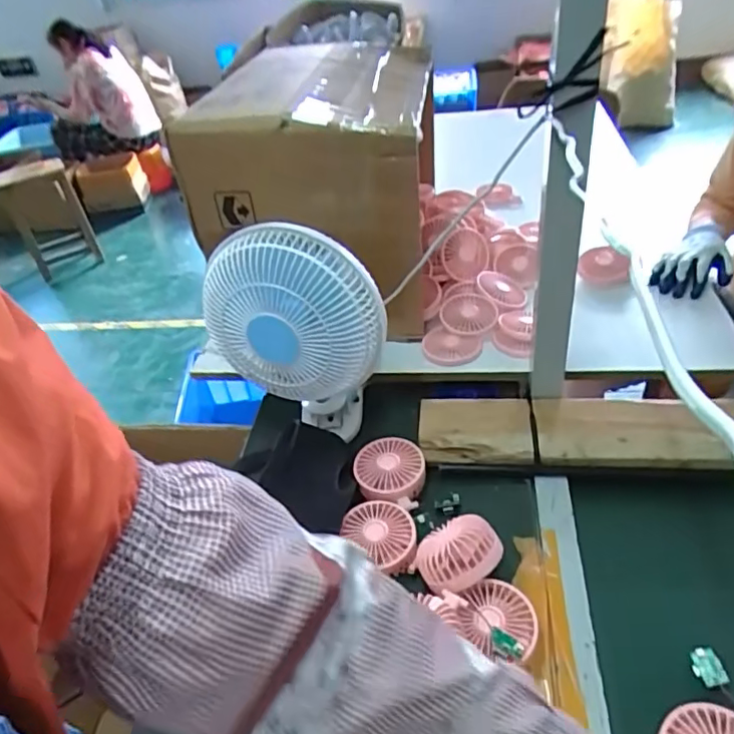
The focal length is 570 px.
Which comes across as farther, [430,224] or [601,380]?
[430,224]

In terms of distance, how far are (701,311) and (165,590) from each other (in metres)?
0.963

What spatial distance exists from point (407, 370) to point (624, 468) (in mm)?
326

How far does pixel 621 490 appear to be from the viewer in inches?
27.73

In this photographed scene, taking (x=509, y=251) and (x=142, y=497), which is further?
(x=509, y=251)

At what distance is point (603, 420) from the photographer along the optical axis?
736mm

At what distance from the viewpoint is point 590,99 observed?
1.786 ft

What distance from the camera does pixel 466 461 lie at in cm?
74.9

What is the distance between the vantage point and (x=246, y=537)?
0.276 meters

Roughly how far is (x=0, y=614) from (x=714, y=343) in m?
1.034

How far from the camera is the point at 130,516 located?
0.772 feet

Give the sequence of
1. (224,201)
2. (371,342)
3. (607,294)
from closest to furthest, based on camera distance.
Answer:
(371,342)
(224,201)
(607,294)

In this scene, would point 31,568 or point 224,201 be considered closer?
point 31,568

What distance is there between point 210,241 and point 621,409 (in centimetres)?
61.4

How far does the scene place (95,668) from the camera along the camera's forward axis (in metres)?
0.242

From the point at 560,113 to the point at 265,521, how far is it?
460mm

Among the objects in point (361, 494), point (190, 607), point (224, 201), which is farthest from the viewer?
point (224, 201)

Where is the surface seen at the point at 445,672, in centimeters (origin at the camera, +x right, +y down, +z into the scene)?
(4.5, 17.4, 32.7)

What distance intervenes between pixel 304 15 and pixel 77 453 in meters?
1.582

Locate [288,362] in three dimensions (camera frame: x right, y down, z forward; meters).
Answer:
(-0.091, -0.005, 0.661)

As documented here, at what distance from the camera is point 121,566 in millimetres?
231

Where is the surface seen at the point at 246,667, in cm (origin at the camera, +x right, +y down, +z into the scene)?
(-5.7, 14.2, 27.2)

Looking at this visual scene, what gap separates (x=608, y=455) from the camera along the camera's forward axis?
0.714 meters
